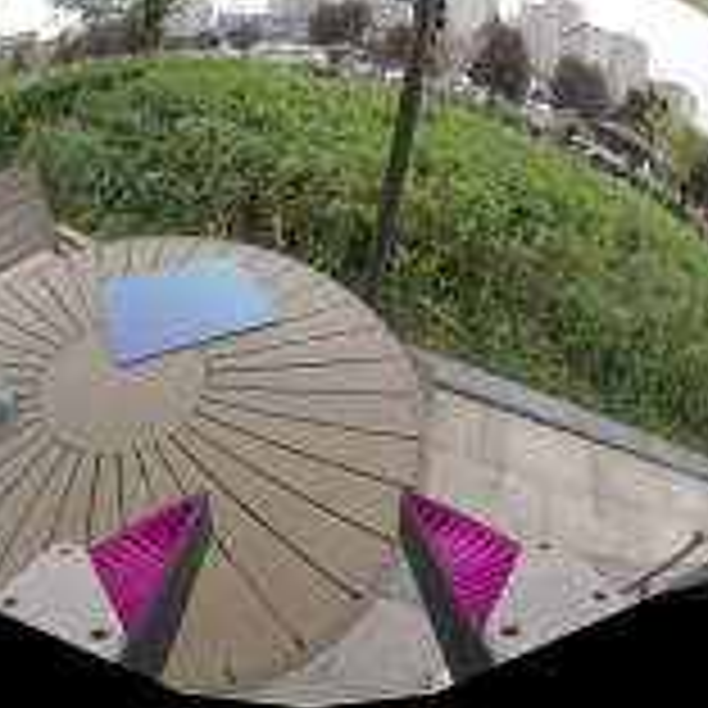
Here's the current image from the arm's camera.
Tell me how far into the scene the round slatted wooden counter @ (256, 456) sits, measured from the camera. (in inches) roughly 16.5 inches
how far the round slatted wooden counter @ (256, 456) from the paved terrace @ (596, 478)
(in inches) roughly 65.6 inches
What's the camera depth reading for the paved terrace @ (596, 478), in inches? roughly 57.9 inches
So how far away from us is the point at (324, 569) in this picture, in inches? roughly 13.4 inches
